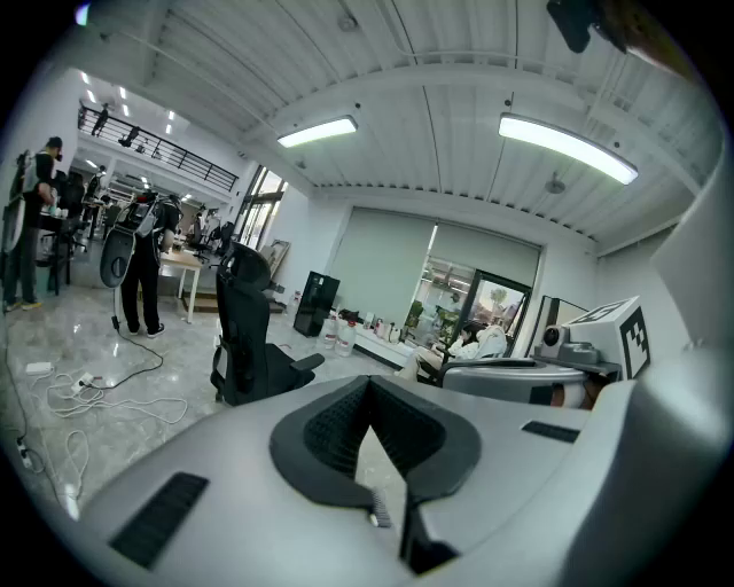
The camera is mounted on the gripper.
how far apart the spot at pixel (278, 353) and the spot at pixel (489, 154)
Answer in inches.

110.5 inches

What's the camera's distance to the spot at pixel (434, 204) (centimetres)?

246.3 centimetres

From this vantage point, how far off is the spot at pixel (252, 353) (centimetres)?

70.8 centimetres

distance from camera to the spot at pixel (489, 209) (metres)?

2.120 metres

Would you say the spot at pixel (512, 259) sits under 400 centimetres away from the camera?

yes

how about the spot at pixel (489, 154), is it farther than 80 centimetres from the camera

yes

